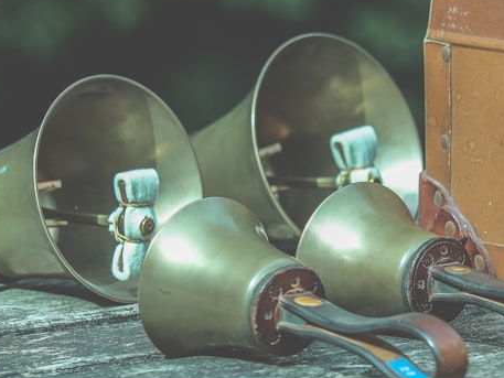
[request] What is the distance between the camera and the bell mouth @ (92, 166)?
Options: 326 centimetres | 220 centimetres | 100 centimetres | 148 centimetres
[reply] 148 centimetres
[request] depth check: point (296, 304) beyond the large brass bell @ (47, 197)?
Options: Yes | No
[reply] No
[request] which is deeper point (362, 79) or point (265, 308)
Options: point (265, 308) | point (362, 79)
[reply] point (362, 79)
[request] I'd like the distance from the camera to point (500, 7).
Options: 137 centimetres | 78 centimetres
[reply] 137 centimetres
